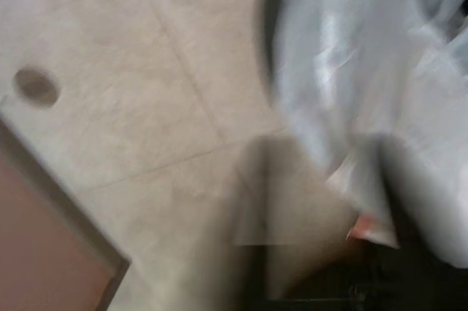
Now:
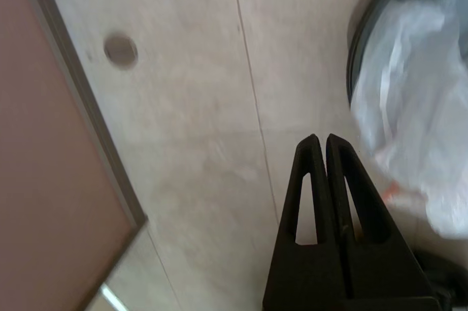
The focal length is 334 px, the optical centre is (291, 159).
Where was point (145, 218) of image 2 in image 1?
[126, 260]
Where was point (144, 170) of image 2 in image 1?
[110, 212]
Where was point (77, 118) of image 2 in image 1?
[6, 176]
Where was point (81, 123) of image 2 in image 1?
[13, 181]
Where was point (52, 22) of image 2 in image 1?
out of view
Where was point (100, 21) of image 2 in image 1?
[0, 58]
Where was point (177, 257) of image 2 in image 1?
[174, 291]
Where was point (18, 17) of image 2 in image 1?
out of view
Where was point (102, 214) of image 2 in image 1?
[65, 275]
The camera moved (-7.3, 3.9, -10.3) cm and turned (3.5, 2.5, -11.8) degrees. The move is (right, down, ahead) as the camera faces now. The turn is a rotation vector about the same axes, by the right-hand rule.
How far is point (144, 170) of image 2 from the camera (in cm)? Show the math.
Match in image 1: (110, 212)
Lens distortion: small
With the camera's turn undone = (110, 212) rotated by (-3.5, -2.5, 11.8) degrees = (80, 193)
Disparity in x = 80 − 144 = -64 px
Pixels from centre = 80 − 291 = -211 px
Depth = (focal length × move right − pixels from centre × move ahead) ÷ disparity = (334 × (-7.3) − (-211) × (-10.3)) ÷ (-64) = (-2438.2 − 2173.3) ÷ (-64) = -4611.5 ÷ (-64) = 72.1 cm
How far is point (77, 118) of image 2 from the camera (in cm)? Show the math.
Match in image 1: (6, 176)
Lens distortion: small
With the camera's turn undone = (6, 176) rotated by (-3.5, -2.5, 11.8) degrees = (-19, 135)
Disparity in x = -19 − 77 = -96 px
Pixels from centre = -19 − 291 = -310 px
Depth = (focal length × move right − pixels from centre × move ahead) ÷ disparity = (334 × (-7.3) − (-310) × (-10.3)) ÷ (-96) = (-2438.2 − 3193) ÷ (-96) = -5631.2 ÷ (-96) = 58.7 cm
